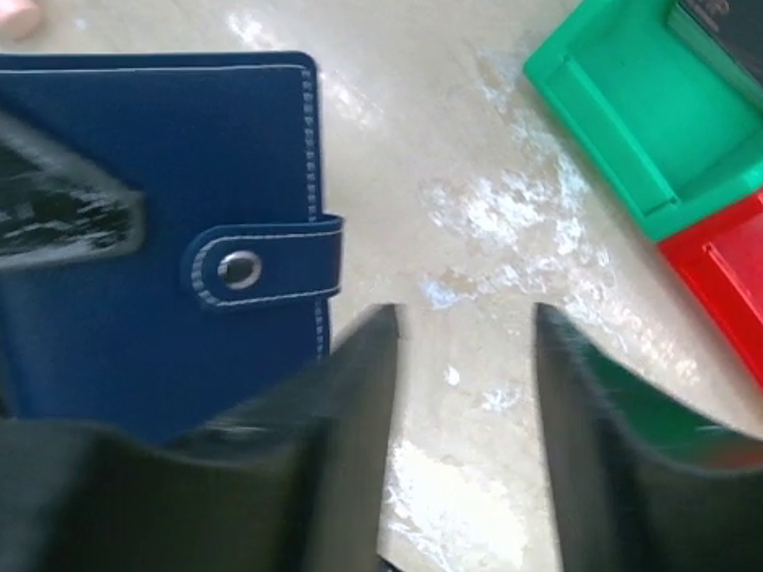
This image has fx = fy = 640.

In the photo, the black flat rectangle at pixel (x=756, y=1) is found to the right of the gripper.
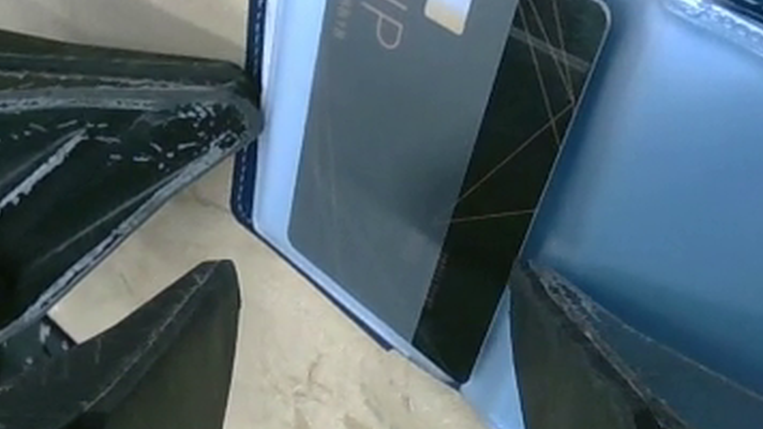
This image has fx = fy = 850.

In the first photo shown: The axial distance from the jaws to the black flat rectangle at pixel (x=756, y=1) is 24.1 cm.
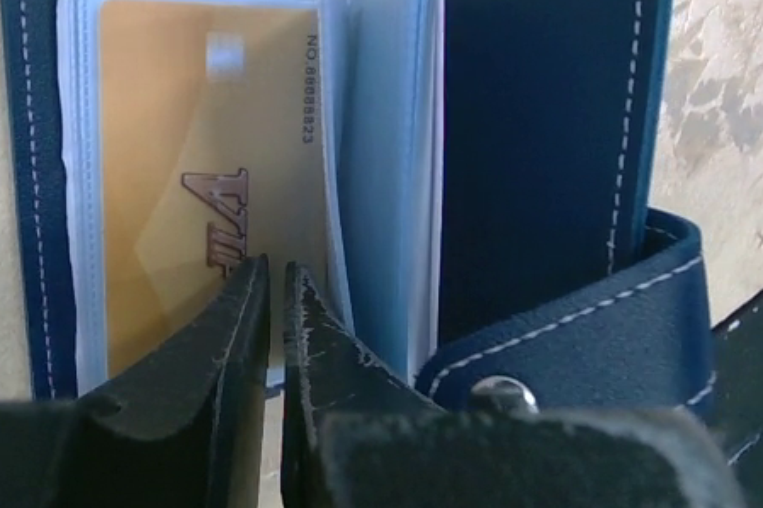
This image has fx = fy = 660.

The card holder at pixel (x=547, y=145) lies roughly 6.5 cm from the fingertips.
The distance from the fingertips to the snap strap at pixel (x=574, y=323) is 7.0 cm.
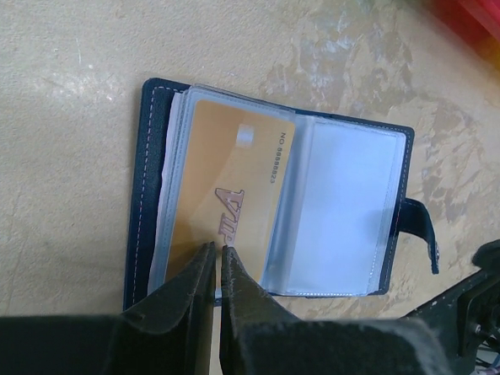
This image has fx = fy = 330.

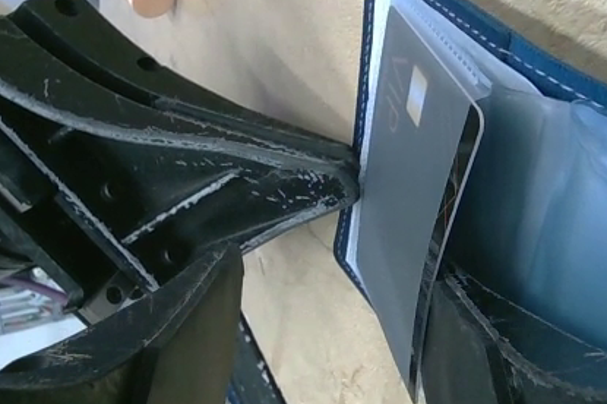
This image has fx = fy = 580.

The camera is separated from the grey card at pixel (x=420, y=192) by 12.7 cm.
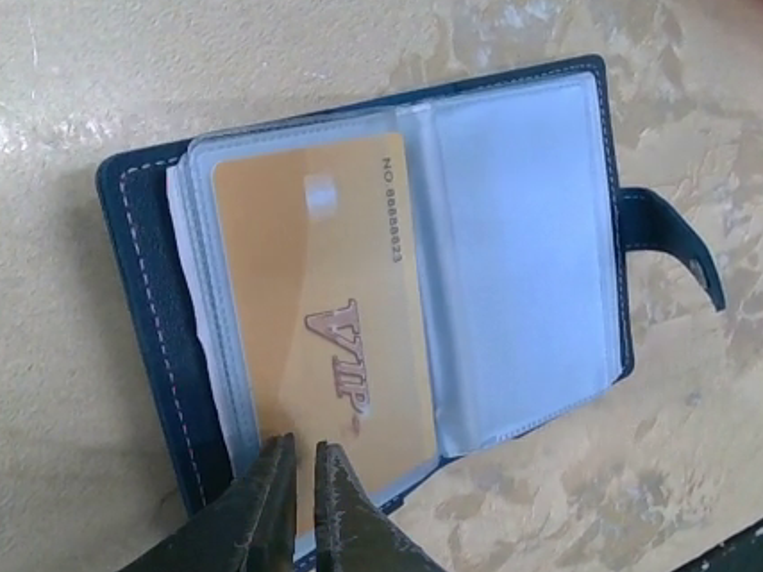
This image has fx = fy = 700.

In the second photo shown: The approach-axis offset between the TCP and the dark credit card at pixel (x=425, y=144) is 2.0 cm.
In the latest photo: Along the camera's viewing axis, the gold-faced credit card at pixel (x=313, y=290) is 15.4 cm out.
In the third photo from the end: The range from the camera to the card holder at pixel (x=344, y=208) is 18.3 cm.
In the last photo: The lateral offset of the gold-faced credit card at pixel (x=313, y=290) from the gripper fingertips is 0.2 cm right.
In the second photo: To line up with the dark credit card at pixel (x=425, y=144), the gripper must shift right.
